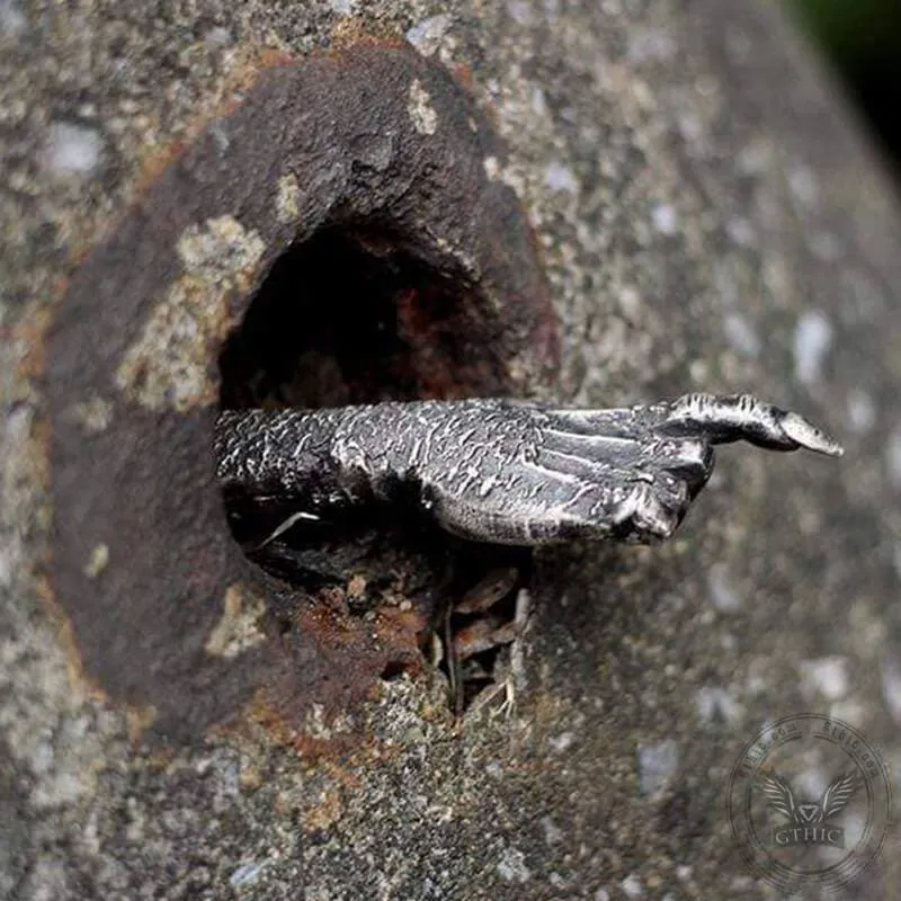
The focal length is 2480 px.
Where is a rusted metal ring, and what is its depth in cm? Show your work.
Position in the image: (181, 321)
Endpoints: (86, 670), (418, 56)
Size in the image = √((418 − 86)² + (670 − 56)²) = 698 px
True size ≈ 5.0 cm
Distance = focal length × true size / size in the image = 2480 × 5.0 / 698 = 17.8 cm
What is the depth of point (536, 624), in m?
0.194
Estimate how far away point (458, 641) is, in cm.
19.3
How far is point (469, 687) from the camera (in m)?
0.192
